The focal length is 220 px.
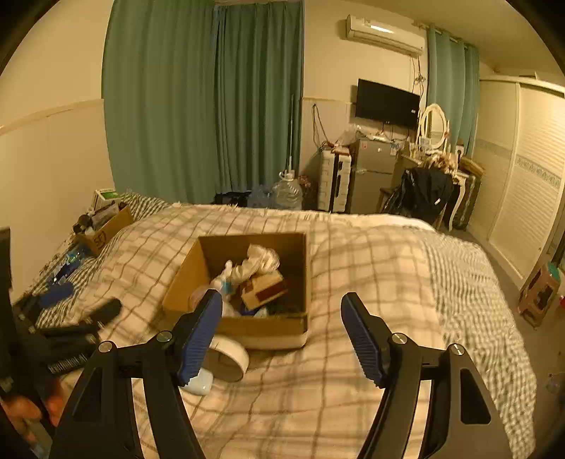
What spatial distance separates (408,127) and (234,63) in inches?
80.29

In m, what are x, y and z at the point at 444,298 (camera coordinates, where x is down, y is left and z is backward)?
(0.129, -0.340, -0.351)

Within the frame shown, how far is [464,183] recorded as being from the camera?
169.8 centimetres

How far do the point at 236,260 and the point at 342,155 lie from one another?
168.4 centimetres

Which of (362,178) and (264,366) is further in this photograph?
(362,178)

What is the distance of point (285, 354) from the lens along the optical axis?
314mm

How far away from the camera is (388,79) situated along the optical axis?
1.67 metres

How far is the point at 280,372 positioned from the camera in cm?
26.7

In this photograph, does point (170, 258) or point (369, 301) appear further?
point (170, 258)

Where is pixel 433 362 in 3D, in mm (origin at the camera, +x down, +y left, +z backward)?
(53, -63, -64)

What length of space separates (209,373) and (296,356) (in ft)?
0.46

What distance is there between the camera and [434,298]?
34.0cm

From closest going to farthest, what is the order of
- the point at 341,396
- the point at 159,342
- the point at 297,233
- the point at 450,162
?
the point at 159,342 → the point at 341,396 → the point at 297,233 → the point at 450,162

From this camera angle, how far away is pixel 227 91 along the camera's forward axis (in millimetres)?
1943

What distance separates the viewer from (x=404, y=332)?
273mm

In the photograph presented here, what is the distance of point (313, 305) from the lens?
15.48 inches

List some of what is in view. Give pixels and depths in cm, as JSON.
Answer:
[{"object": "crumpled white cloth", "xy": [263, 260], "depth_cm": 39.6}, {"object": "small tan carton", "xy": [265, 288], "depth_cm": 34.5}, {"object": "white plush toy", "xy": [222, 277], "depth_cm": 40.3}, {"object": "wall-mounted television", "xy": [387, 102], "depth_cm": 177.7}]

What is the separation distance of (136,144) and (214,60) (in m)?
1.57
